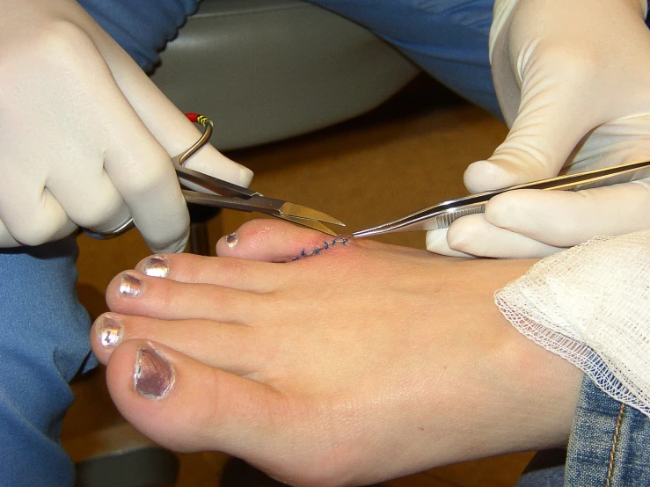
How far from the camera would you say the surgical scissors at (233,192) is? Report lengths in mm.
In camera coordinates, the surgical scissors at (233,192) has a depth of 352 millimeters.
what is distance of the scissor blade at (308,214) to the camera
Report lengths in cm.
The distance from the camera to the scissor blade at (308,214) is 35.4 centimeters.
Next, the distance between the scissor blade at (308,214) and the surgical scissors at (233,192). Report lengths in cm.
Measured in 3D, the distance from the scissor blade at (308,214) to the surgical scissors at (233,192) is 3.0 centimeters.
